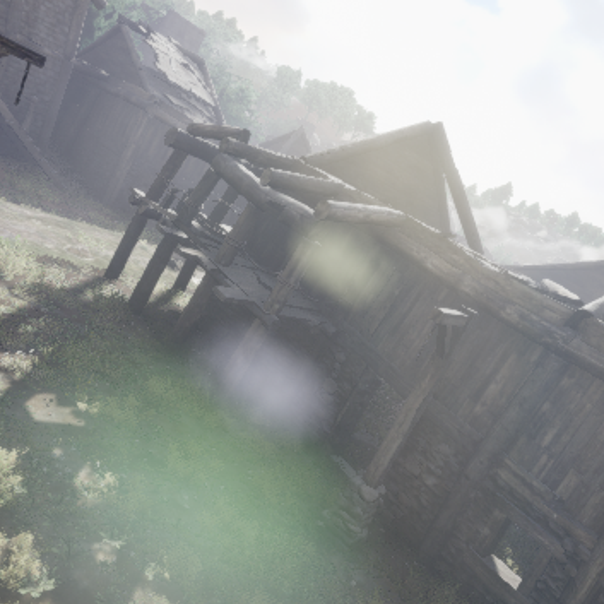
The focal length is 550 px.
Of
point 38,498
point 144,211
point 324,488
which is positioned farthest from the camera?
point 144,211

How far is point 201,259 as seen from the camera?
43.6ft

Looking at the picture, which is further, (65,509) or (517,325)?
(517,325)

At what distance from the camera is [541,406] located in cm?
986

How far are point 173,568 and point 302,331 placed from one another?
764 centimetres

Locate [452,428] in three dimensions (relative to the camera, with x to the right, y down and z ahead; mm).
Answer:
(3006, 2538, 10821)

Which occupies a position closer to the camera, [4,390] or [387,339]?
[4,390]

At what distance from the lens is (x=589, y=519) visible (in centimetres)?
901

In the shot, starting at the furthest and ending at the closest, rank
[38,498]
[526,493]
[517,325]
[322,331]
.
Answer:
1. [322,331]
2. [517,325]
3. [526,493]
4. [38,498]

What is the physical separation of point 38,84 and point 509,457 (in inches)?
940

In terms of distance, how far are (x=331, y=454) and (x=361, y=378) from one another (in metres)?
1.93

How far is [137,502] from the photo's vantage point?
8222 millimetres

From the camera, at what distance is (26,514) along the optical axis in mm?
7170

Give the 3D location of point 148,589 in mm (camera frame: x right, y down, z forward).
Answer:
(-1992, 3733, 7027)

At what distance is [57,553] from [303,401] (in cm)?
741

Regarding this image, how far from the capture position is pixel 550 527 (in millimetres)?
9364

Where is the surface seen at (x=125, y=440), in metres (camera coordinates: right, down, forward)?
(-3.09, 2.44, 9.58)

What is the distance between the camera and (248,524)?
8.88m

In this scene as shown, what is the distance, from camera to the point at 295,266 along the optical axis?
459 inches

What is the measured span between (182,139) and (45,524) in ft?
37.9

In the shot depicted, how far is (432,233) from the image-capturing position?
12227mm

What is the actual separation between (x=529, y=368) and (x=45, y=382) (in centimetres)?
904

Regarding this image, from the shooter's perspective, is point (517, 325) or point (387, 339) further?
point (387, 339)
